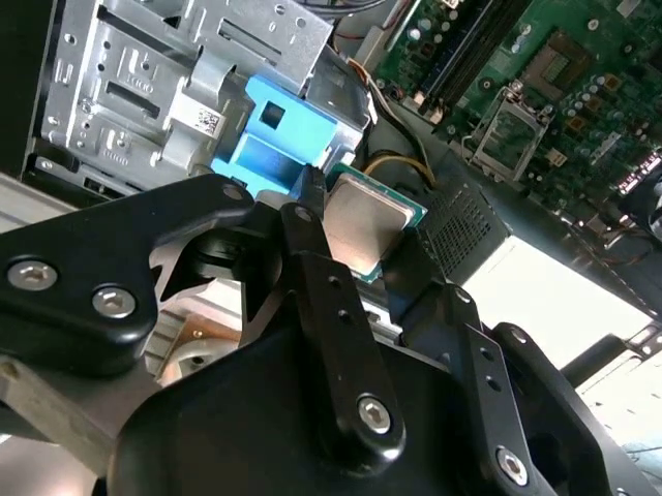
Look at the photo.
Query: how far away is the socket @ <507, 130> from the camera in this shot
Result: approx. 13.6 inches
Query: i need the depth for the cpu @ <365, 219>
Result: approx. 6.0 inches
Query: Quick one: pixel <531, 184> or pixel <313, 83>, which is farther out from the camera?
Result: pixel <531, 184>
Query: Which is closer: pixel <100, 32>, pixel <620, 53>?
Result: pixel <100, 32>
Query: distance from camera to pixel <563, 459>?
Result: approx. 3.6 inches
